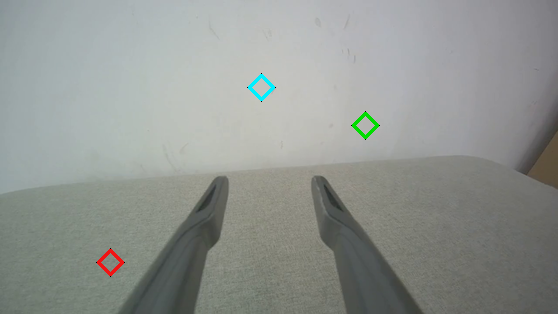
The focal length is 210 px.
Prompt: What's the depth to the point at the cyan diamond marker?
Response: around 44.5 cm

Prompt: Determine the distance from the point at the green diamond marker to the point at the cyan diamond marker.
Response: around 28.6 cm

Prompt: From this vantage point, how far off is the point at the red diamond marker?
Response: around 20.1 cm

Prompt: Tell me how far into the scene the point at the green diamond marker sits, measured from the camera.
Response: around 55.0 cm

